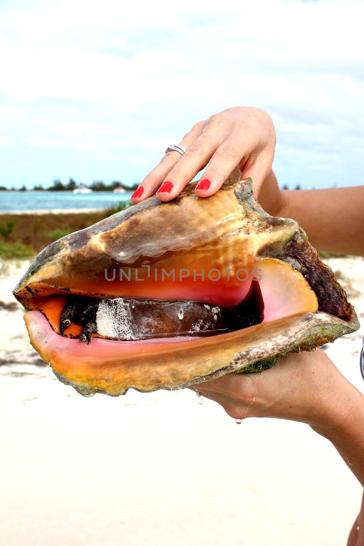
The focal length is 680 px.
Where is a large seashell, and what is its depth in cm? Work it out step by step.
Position in the image: (202, 277)
Opposite edges: (24, 315), (333, 274)
Size in the image = √((333 - 24)² + (315 - 274)²) = 312 px
True size ≈ 21.5 cm
Depth = focal length × true size / size in the image = 680 × 21.5 / 312 = 46.9 cm
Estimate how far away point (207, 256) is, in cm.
48.6
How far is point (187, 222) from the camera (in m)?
0.474
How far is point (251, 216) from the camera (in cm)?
47.7
